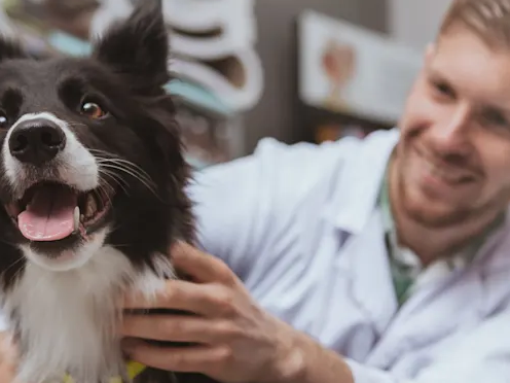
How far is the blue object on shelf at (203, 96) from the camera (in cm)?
145.4
